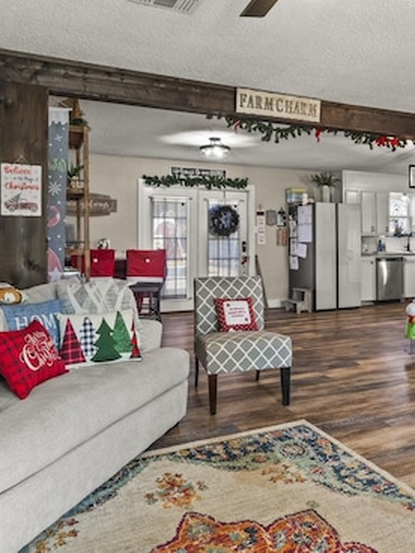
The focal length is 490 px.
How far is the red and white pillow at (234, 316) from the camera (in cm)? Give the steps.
Opposite edges: (216, 314), (255, 314)
Real size ≈ 30.0 cm
Size in pixels = 255 - 216 = 39 px
Depth = focal length * real size / size in pixels = 490 * 30.0 / 39 = 376.9 cm
